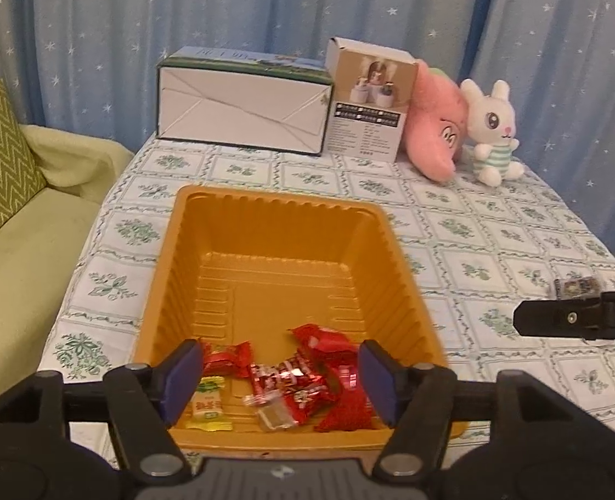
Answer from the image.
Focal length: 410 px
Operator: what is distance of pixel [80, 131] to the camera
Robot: 1.112 metres
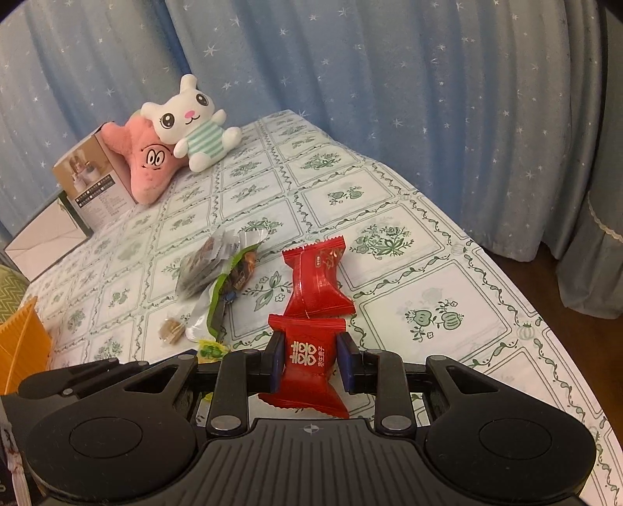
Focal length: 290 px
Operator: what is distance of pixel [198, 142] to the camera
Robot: 0.456 metres
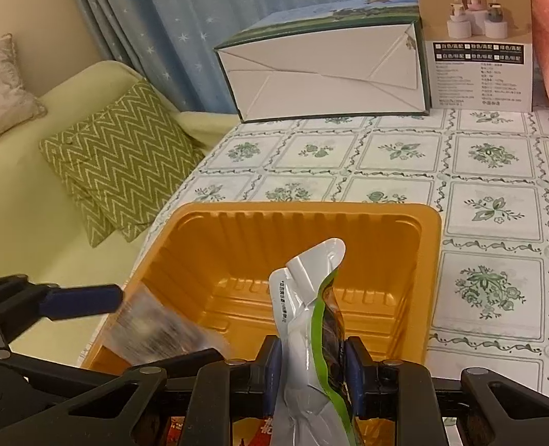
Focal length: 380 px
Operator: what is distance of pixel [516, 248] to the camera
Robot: 0.262 metres
